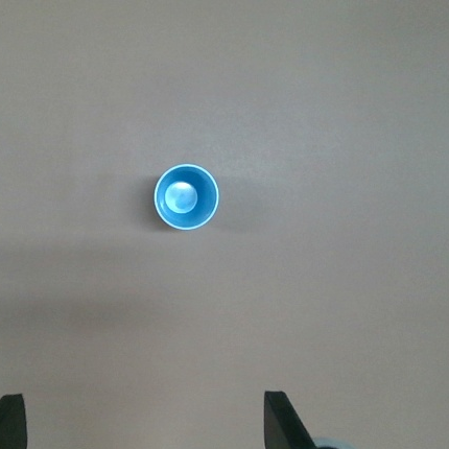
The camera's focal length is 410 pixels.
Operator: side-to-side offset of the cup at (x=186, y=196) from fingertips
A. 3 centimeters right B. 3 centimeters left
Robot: A
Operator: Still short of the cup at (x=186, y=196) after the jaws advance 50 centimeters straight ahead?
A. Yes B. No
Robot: B
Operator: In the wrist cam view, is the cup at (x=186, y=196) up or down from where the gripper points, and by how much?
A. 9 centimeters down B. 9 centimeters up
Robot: B
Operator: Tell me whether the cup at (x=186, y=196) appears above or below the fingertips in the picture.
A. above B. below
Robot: A
